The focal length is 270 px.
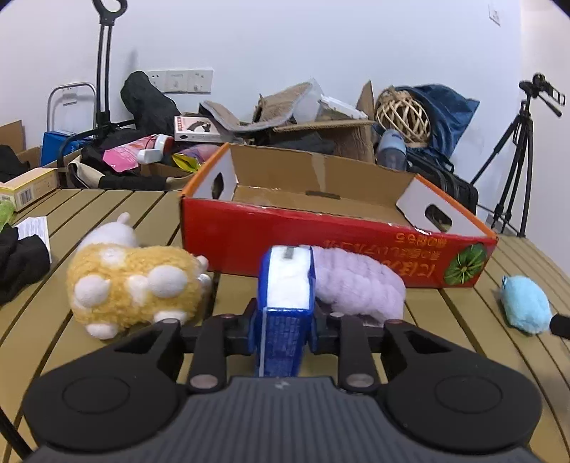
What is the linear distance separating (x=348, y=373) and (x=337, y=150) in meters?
0.561

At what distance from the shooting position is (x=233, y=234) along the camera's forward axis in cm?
21.4

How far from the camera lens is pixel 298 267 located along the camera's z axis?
12.4 cm

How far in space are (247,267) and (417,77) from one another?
3.386 feet

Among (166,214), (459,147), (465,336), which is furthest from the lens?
(459,147)

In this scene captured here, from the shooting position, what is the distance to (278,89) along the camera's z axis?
0.830 meters

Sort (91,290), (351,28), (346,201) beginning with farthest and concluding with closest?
(351,28) → (346,201) → (91,290)

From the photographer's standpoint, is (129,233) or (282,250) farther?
(129,233)

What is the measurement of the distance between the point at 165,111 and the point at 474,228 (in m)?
0.854

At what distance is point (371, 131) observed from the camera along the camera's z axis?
0.564 m

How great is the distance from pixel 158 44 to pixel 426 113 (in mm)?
971

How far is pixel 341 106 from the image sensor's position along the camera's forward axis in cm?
55.2

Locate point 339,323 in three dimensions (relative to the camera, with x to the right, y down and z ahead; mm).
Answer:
(22, 33, 97)

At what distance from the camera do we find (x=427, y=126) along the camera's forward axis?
2.381 ft

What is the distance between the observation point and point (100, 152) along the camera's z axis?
1.591ft

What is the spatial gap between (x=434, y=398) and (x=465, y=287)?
0.934 ft

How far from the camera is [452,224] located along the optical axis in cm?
30.7

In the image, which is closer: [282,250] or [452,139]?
[282,250]

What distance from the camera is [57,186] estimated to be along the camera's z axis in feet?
1.255

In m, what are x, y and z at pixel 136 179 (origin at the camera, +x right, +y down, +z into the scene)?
(-0.273, -0.111, 0.436)

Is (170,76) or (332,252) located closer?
(332,252)

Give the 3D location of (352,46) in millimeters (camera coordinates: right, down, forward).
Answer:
(248, -690, 751)

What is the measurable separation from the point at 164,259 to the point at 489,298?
13.72 inches
